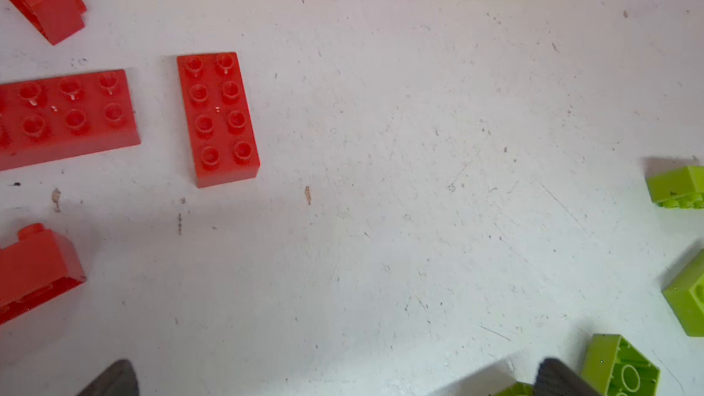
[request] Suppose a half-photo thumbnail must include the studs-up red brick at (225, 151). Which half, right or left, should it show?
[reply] left
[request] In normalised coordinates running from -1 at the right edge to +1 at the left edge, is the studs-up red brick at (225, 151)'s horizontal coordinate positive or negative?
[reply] positive
